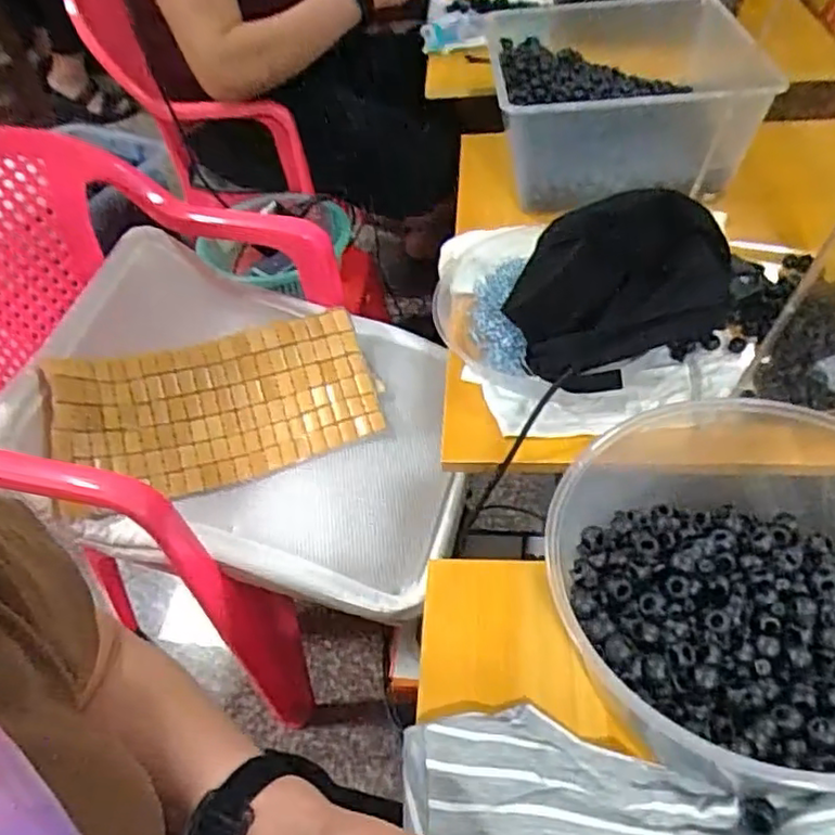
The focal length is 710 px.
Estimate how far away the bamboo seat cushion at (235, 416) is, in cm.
82.6
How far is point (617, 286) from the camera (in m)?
0.552
